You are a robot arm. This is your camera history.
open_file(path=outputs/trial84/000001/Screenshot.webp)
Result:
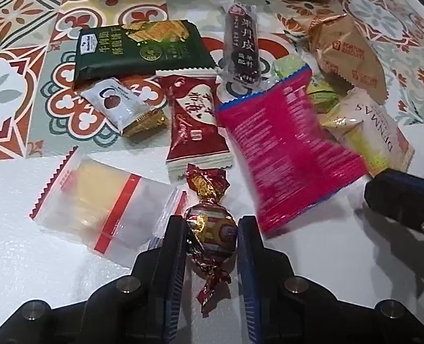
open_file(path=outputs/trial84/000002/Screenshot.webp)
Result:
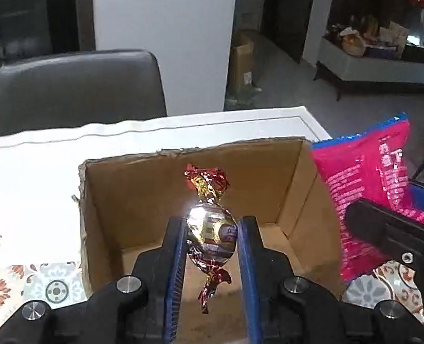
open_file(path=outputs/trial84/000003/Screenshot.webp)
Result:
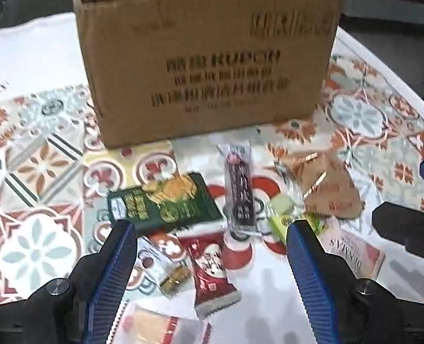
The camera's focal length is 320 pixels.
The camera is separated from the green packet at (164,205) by 254 mm.
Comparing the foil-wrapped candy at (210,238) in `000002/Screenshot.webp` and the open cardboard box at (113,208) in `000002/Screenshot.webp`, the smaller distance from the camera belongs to the foil-wrapped candy.
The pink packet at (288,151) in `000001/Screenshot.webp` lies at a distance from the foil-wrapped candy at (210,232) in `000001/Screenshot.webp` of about 53 mm.
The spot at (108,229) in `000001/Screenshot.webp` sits 129 mm from the camera.
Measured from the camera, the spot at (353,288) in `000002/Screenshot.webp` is 356 mm away.
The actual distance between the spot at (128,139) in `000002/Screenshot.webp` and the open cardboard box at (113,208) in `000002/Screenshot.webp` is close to 254 mm.
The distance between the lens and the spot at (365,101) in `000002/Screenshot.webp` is 2300 mm.
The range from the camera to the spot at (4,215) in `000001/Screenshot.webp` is 131 mm.
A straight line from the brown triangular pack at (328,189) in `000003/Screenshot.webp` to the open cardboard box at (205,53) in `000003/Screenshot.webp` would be 149 mm long.
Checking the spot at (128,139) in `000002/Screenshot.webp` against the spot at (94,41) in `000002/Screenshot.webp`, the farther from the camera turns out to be the spot at (94,41) in `000002/Screenshot.webp`.
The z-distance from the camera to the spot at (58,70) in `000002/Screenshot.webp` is 550 mm.
